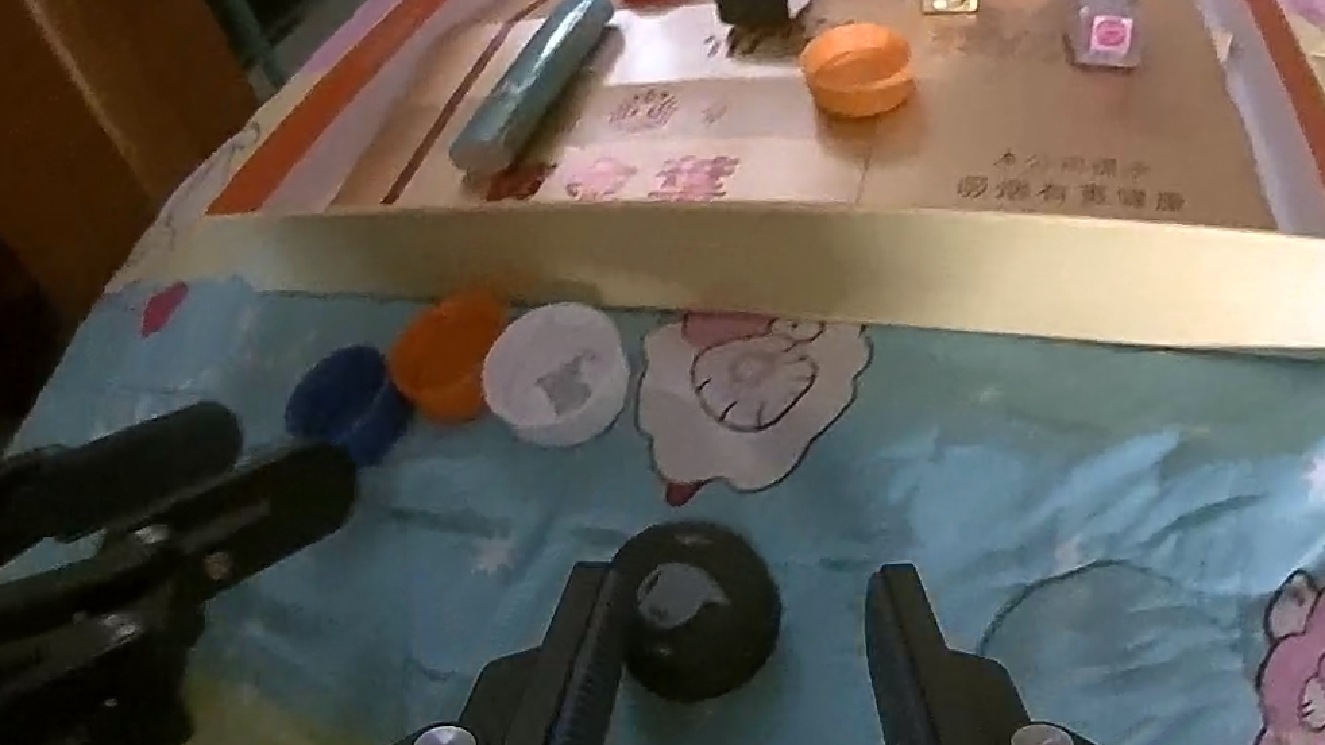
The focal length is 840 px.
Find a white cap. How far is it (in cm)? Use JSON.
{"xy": [556, 377], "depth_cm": 17.0}
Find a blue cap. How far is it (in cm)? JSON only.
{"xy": [347, 397], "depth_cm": 18.2}
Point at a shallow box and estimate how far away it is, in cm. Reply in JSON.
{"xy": [808, 271], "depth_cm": 16.5}
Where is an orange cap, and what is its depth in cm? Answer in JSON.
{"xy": [447, 355], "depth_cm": 18.1}
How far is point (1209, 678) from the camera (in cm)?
11.3
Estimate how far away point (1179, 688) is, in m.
0.113
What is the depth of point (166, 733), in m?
0.081
